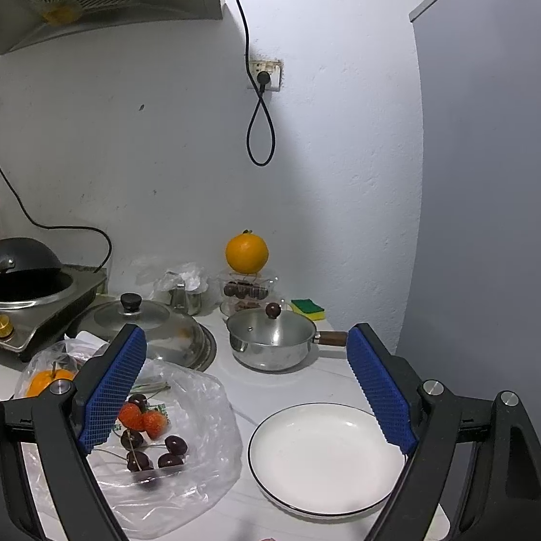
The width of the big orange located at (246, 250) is 92 mm.
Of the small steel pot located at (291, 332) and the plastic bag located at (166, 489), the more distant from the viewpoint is the small steel pot.
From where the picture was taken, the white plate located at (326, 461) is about 272 mm away.
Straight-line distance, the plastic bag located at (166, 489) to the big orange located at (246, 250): 482 mm.
